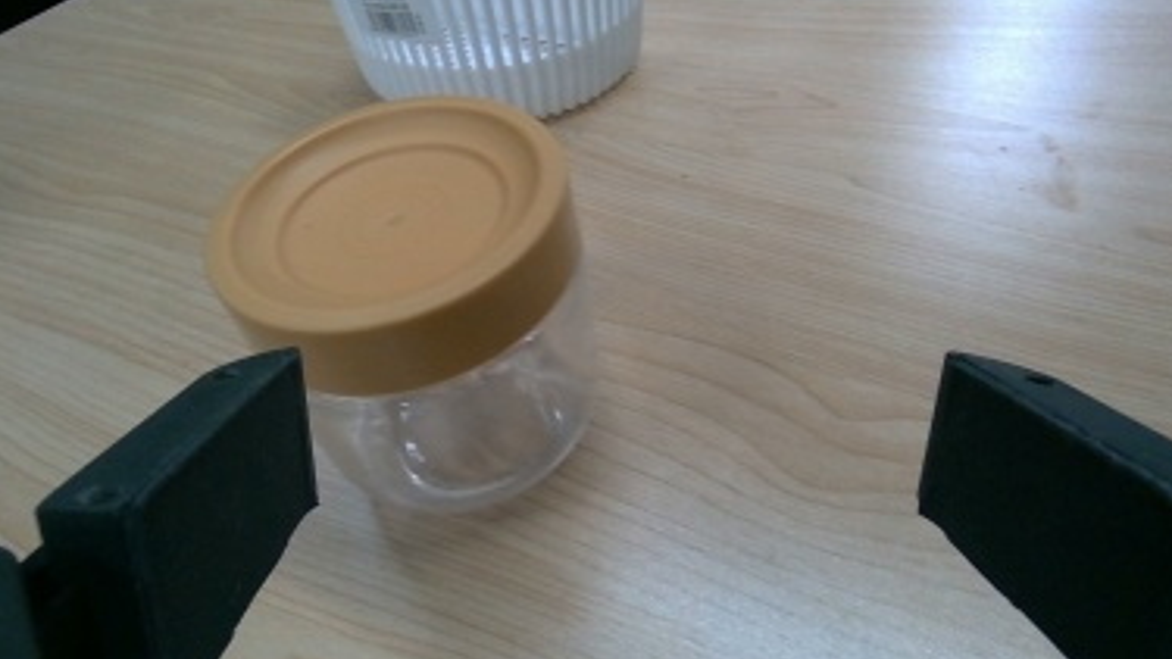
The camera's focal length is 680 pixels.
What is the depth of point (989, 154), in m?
0.26
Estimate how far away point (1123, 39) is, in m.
0.30
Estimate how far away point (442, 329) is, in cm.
12.4
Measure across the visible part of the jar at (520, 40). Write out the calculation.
Real size ≈ 13.3 cm
Opposite edges: (351, 40), (639, 40)
Apparent size = 639 − 351 = 288 px
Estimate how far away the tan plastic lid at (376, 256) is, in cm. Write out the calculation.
Real size ≈ 7.2 cm
Opposite edges: (240, 325), (565, 163)
Apparent size = √((565 − 240)² + (325 − 163)²) = 363 px
Depth = focal length × real size / apparent size = 680 × 7.2 / 363 = 13.5 cm
